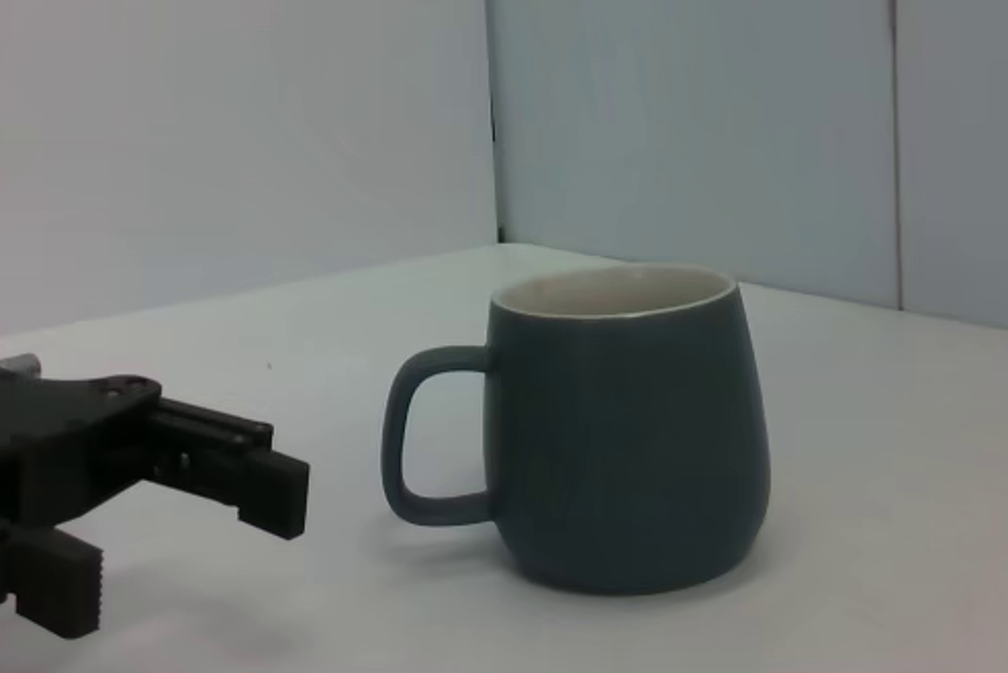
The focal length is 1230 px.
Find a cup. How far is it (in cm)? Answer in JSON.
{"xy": [626, 446], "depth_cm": 37.3}
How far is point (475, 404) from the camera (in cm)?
58.4
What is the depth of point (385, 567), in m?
0.409
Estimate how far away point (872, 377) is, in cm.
58.0
